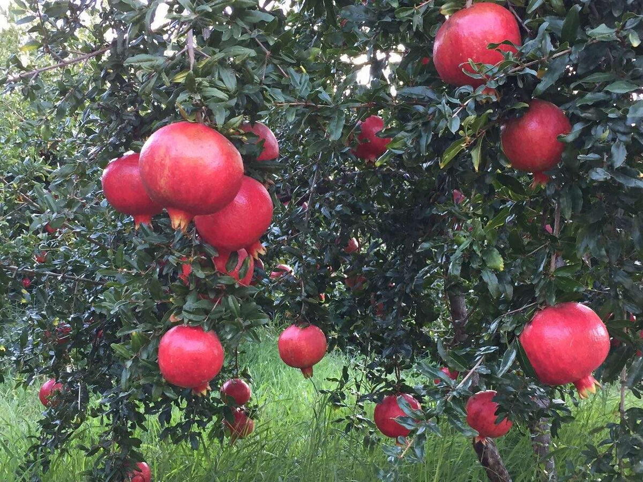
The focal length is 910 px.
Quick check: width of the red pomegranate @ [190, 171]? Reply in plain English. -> Side to side, the width of the red pomegranate @ [190, 171] is about 10.0 cm.
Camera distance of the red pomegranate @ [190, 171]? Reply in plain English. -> From the viewpoint of this photo, the red pomegranate @ [190, 171] is 86.3 cm away.
